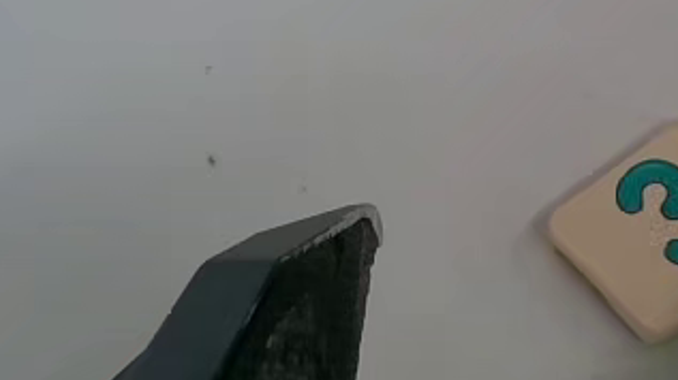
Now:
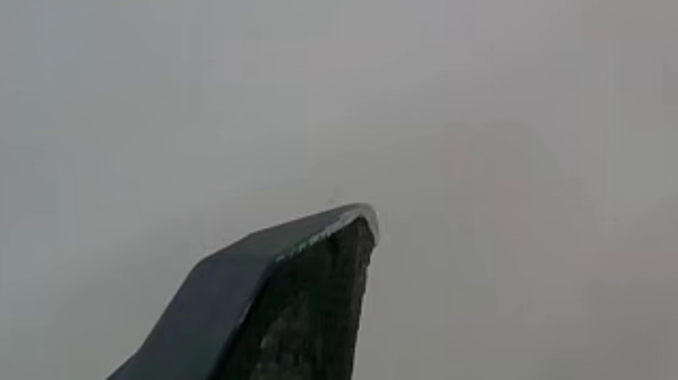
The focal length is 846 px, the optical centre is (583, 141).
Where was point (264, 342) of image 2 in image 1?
on the gripper
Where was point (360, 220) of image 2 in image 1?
on the gripper
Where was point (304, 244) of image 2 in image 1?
on the gripper
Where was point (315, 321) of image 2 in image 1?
on the gripper
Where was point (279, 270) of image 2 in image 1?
on the gripper
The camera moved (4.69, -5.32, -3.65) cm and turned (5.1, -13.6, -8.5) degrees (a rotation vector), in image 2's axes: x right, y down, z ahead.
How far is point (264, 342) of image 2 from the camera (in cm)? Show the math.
Same point in image 1: it moves with the camera, so can't triangulate
Estimated depth ~ 6.9 cm
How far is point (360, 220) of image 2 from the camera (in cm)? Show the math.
Same point in image 1: it moves with the camera, so can't triangulate
Estimated depth ~ 9.7 cm
